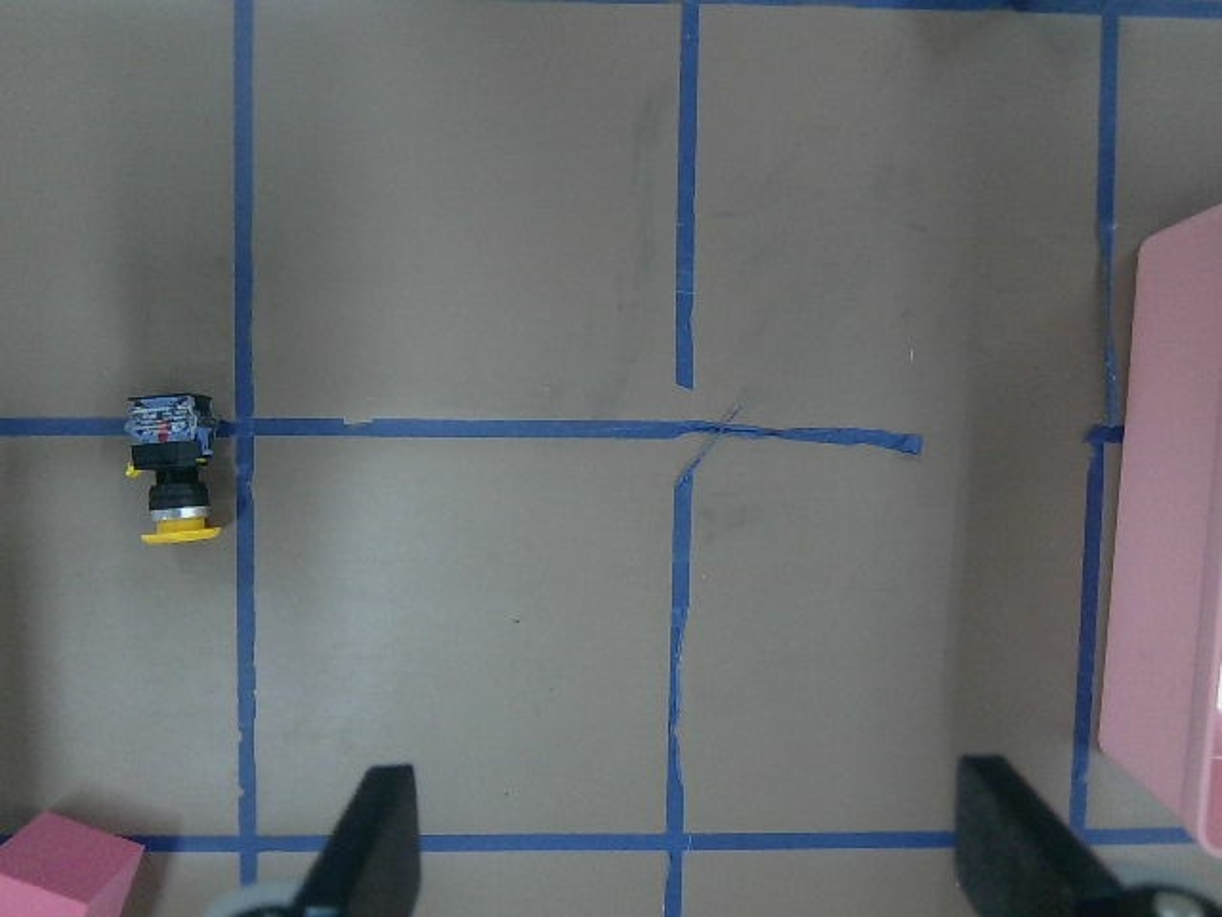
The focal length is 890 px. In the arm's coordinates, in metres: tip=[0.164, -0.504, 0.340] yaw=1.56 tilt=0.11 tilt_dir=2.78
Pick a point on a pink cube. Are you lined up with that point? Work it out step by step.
Pink cube: pixel (65, 868)
Spot straight below the gripper: (620, 567)
Offset right in the picture: about -0.293 m
Offset up in the picture: about -0.144 m
Picture right, in the arm's axes = (cos(yaw), sin(yaw)) = (cos(1.56), sin(1.56)) = (0.011, 1.000)
Picture up, in the arm's axes = (-sin(yaw), cos(yaw)) = (-1.000, 0.011)
Move = offset right * picture right + offset up * picture up = -0.293 * (0.011, 1.000) + (-0.144) * (-1.000, 0.011) = (0.141, -0.295) m
Goal = tip + move = (0.164, -0.504) + (0.141, -0.295) = (0.305, -0.799) m
Length of the move = sqrt(0.141^2 + (-0.295)^2) = 0.327 m
Lined up (within 0.02 m)? 0.327 >= 0.02, so no
